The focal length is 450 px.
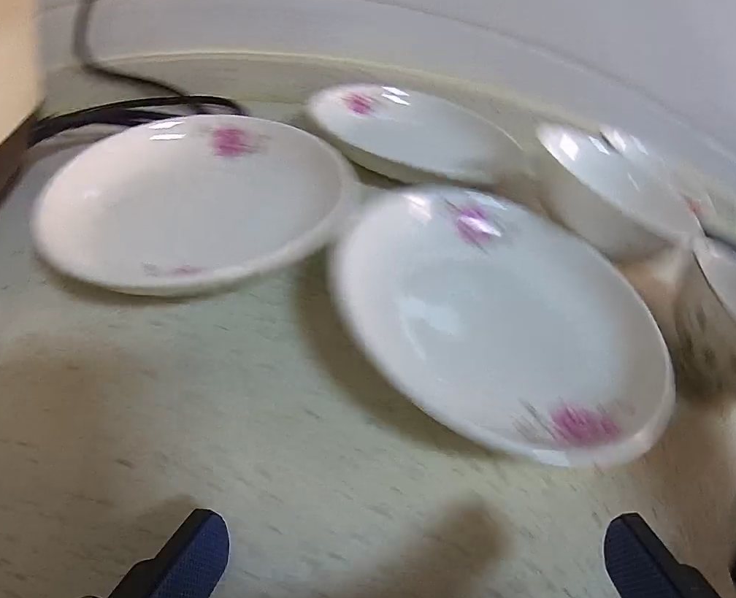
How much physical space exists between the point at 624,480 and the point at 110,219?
25.3cm

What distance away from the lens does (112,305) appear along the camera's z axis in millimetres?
156

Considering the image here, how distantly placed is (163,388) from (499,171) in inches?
10.18

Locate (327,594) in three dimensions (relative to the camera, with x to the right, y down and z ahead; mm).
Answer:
(-12, 76, 99)

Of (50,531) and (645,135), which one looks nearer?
(50,531)

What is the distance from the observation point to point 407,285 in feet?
0.62

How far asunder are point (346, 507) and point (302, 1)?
33.4 cm

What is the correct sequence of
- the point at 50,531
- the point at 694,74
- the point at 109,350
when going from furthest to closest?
the point at 694,74
the point at 109,350
the point at 50,531

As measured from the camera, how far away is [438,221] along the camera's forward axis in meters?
0.21

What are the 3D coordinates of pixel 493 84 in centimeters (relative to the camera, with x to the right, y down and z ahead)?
(10.1, -19.0, 34.8)

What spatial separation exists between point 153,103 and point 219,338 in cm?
24.4

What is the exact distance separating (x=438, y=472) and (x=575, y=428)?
0.198 ft

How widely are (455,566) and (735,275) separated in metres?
0.24

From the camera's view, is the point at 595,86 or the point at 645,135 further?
the point at 645,135

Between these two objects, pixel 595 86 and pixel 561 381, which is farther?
pixel 595 86

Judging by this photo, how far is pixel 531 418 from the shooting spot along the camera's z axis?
0.500 ft

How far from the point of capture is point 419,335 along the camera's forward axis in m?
0.17

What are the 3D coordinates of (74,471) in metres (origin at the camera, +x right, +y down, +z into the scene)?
(-0.090, 0.046, 0.108)

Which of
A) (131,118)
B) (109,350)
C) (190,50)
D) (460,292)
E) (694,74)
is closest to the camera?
(109,350)

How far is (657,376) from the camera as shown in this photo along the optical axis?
6.40 inches

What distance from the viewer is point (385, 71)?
325 mm

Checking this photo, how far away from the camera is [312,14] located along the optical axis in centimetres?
29.3

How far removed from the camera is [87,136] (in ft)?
0.83
